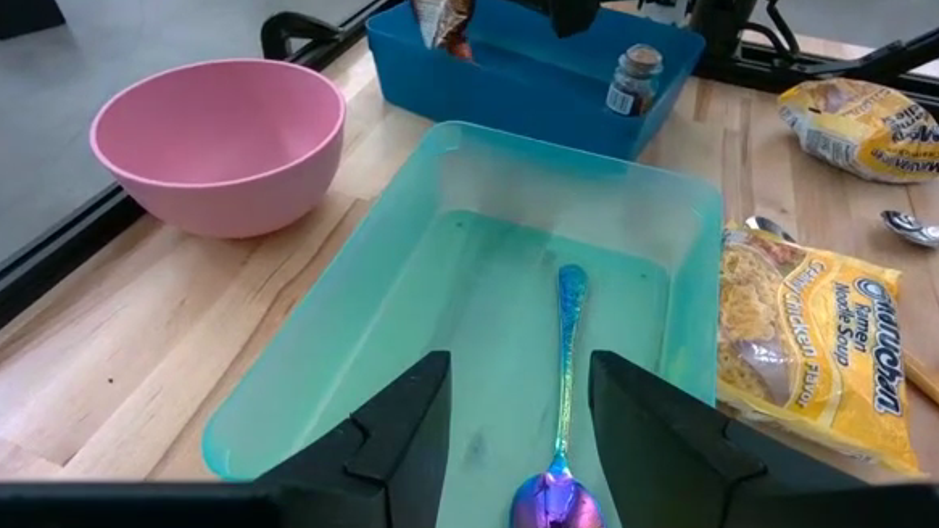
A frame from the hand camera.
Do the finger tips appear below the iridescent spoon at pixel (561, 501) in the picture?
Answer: No.
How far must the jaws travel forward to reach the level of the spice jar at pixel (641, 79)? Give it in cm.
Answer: About 38.5 centimeters.
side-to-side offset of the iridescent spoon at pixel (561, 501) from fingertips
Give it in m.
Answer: Close to 0.027 meters right.
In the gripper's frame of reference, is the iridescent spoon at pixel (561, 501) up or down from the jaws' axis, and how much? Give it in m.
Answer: Move the gripper 0.113 meters down.
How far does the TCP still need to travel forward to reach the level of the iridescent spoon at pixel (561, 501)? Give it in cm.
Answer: 8.4 centimeters.
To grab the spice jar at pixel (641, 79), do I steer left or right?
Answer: From what I can see, right.
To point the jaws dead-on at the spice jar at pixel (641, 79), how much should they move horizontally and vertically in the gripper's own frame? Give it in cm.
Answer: Move 13.1 centimeters right and 6.5 centimeters up.
